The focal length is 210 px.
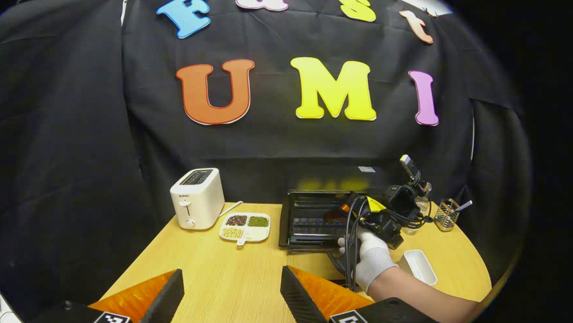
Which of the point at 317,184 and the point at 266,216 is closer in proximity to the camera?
the point at 317,184

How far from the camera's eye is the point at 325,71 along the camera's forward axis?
71.9 centimetres

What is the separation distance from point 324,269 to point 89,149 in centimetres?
83.4

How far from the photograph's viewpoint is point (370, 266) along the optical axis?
247 mm

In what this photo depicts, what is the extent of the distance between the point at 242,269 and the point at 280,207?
1.074 ft

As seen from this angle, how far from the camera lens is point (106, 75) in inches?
18.78

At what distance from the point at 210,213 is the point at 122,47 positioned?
838mm

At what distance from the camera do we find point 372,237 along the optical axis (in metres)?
0.29

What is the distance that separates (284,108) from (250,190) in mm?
383

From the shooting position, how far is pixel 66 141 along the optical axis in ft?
1.20

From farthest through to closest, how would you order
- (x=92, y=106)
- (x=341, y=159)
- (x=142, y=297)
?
1. (x=341, y=159)
2. (x=92, y=106)
3. (x=142, y=297)

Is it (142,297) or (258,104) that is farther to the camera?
(258,104)

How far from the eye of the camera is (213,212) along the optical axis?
0.59m

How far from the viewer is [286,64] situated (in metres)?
0.71

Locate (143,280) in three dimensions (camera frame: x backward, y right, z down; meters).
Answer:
(-0.322, -0.322, 0.318)

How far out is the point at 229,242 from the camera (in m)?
0.52

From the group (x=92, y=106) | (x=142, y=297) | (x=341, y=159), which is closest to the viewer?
(x=142, y=297)

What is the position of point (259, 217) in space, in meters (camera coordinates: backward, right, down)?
(-0.628, -0.080, 0.201)

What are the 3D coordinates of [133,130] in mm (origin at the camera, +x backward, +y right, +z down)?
(-650, -589, -165)

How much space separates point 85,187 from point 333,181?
2.580 ft

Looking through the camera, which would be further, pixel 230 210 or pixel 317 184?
pixel 230 210

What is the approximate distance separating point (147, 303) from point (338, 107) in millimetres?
809

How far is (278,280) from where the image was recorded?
393 millimetres
